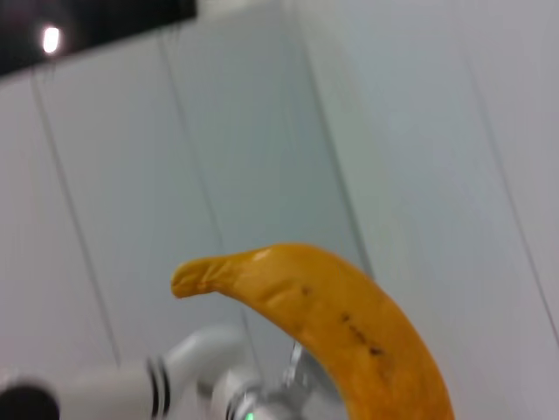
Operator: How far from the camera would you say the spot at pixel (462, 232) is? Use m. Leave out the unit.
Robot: 0.813
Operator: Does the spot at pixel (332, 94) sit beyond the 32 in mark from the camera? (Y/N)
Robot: Y.
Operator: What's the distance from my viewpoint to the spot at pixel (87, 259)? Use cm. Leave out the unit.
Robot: 152.8
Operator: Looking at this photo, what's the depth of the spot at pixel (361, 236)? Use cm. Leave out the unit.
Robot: 146.4
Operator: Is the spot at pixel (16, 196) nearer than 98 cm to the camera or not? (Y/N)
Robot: N.
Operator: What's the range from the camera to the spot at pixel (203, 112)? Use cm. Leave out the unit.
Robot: 153.8
